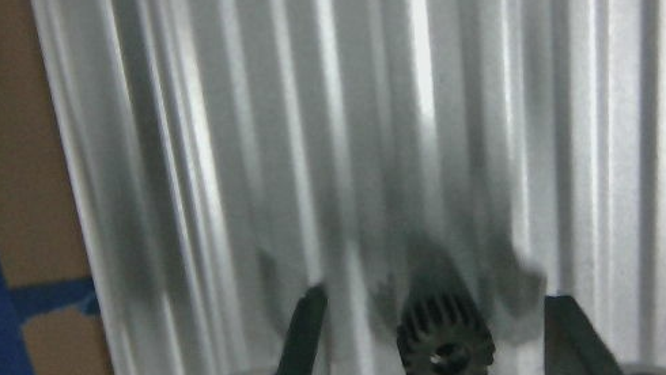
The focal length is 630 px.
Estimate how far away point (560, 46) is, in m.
0.14
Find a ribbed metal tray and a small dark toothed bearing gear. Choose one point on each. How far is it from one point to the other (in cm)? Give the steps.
Ribbed metal tray: pixel (499, 29), depth: about 14.1 cm
Small dark toothed bearing gear: pixel (445, 337), depth: about 14.4 cm
Gap in the image plane: about 7.1 cm
Depth gap = 14.4 - 14.1 = 0.3 cm
Total distance = sqrt(gap in the image plane^2 + depth gap^2) = sqrt(7.1^2 + 0.3^2) = 7.1 cm
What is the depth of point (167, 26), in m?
0.14
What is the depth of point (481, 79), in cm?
14.4
